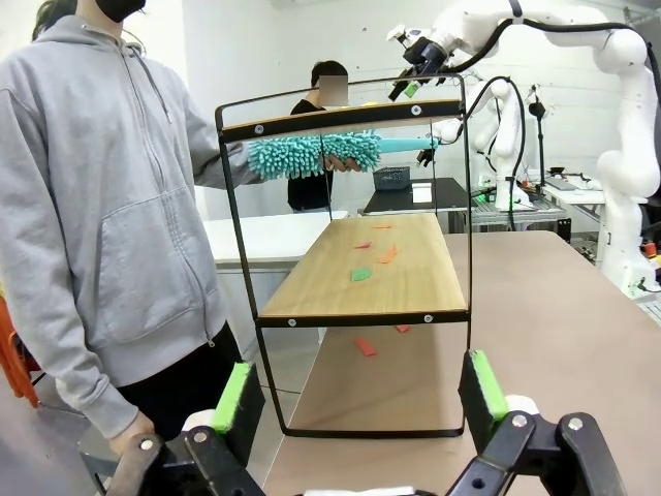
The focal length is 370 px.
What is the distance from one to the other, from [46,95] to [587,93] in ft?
12.93

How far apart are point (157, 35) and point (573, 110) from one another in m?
3.42

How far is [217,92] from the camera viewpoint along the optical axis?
1.98 meters

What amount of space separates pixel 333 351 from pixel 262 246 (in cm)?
64.6

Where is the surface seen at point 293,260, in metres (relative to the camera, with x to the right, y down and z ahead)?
(-0.117, -0.016, 0.980)

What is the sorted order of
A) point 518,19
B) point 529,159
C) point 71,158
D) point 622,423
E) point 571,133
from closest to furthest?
point 622,423
point 71,158
point 518,19
point 529,159
point 571,133

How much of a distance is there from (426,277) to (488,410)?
0.978 feet

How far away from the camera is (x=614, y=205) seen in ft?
2.56

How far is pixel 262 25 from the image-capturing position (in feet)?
8.48

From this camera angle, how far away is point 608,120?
2784 millimetres

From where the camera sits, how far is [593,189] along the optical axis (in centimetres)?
199.2

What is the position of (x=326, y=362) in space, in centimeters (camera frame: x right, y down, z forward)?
(-1.7, 14.2, 54.2)

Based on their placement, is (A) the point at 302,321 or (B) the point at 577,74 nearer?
(A) the point at 302,321

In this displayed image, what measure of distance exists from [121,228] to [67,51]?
26.6cm

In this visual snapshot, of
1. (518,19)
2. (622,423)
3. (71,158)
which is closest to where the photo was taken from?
(622,423)

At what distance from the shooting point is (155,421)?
518mm

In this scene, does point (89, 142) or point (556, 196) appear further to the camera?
point (556, 196)

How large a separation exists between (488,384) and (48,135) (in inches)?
19.33

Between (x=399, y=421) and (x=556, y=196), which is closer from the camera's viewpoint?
(x=399, y=421)

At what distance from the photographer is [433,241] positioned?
0.51 metres

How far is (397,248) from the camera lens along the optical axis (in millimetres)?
495

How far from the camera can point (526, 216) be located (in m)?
1.80

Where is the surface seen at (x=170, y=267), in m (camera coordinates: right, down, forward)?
(-0.245, 0.000, 0.510)
